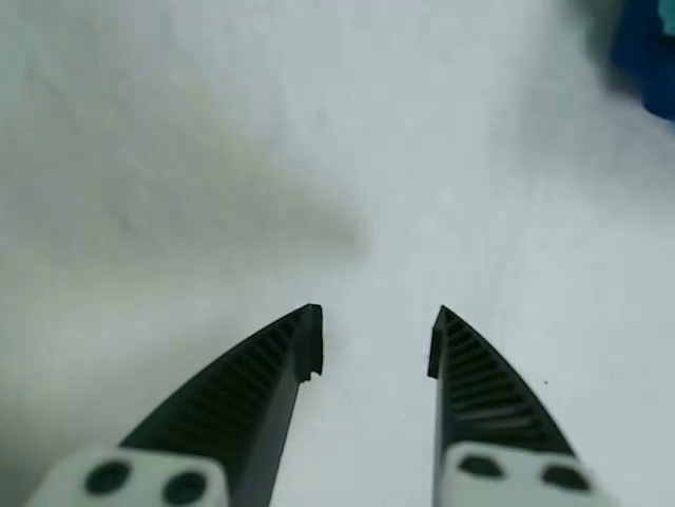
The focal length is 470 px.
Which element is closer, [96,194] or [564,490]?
[564,490]

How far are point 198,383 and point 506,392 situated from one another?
0.062 metres

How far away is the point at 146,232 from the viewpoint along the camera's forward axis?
0.148 meters

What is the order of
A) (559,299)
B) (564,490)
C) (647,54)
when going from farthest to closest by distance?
(559,299) → (647,54) → (564,490)

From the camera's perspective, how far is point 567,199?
0.159 metres

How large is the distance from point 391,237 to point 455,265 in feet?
0.077

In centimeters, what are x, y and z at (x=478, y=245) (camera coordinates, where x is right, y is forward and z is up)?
(4.3, 15.8, 0.3)

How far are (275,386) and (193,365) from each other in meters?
0.065

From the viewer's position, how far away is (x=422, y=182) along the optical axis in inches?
6.05

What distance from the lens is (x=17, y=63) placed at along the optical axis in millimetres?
138

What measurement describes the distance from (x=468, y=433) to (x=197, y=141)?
0.112 meters

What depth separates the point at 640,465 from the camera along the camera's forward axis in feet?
0.575

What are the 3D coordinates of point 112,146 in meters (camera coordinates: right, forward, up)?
(-0.071, 0.143, 0.032)

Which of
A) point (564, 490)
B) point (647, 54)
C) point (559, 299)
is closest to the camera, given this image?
point (564, 490)

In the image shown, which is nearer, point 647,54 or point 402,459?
point 647,54

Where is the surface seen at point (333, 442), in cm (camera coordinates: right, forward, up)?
(-0.5, 16.3, -6.4)

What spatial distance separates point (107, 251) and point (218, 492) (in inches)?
3.99

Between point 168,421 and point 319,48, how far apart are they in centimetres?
11.2

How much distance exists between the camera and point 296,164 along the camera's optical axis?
0.149 meters

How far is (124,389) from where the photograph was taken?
0.154 metres

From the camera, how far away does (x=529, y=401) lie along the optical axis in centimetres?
9.1

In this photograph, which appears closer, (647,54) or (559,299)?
(647,54)

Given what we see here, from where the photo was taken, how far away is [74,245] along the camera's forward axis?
146 millimetres
